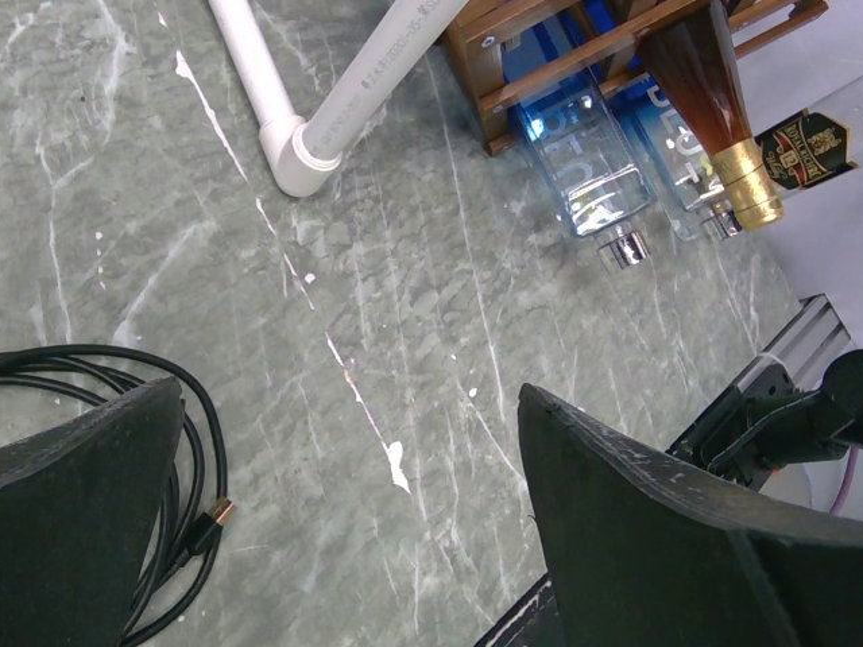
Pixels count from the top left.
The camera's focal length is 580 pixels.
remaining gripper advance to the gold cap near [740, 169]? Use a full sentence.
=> The gold cap near [740, 169] lies ahead of the gripper tips, along the gripper axis, by 274 millimeters.
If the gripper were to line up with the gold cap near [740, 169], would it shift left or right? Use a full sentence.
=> The side of the gripper that the gold cap near [740, 169] is on is the right.
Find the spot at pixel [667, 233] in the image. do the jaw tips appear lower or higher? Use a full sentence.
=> The jaw tips are lower in the image.
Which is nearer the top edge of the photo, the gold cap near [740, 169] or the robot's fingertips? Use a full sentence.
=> The gold cap near [740, 169] is nearer the top of the photo than the robot's fingertips.
